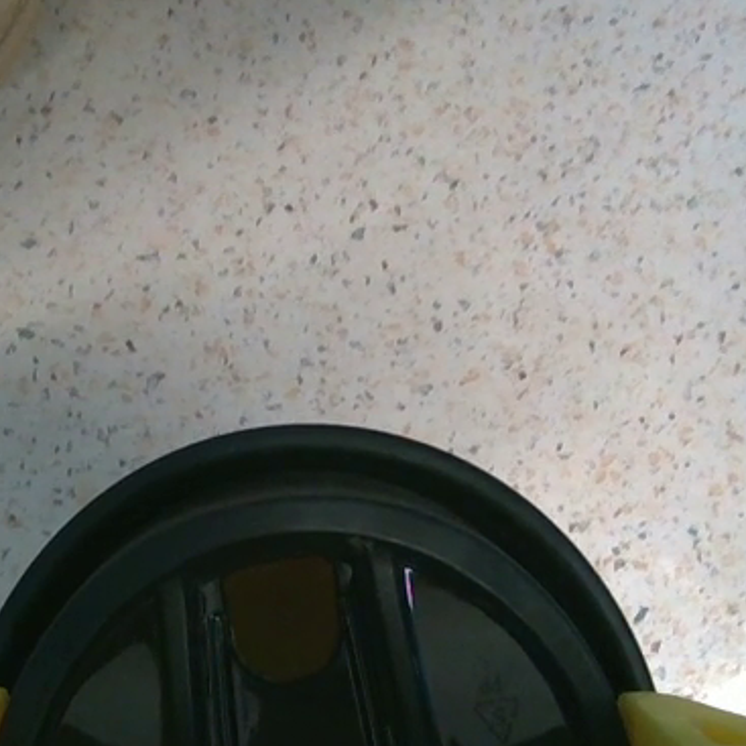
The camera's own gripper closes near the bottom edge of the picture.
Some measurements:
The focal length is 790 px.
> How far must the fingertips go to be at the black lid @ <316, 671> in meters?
0.009 m.
